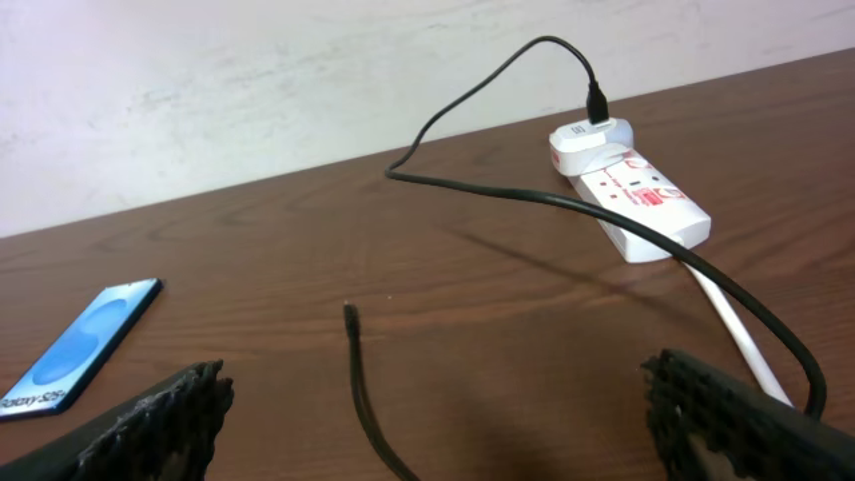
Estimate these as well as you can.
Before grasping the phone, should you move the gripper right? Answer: no
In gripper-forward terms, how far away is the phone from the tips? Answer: around 19.1 cm
